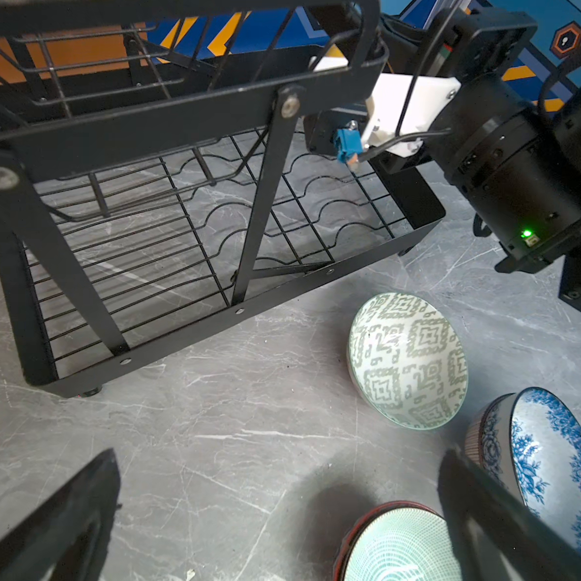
For someone behind the camera facing the same way, is the blue floral bowl @ <552, 471> on their left-hand side?

no

To get rid of the part of the mint ringed bowl @ <397, 547> with a single half-width crop, which side should I cut away, right or left?

right

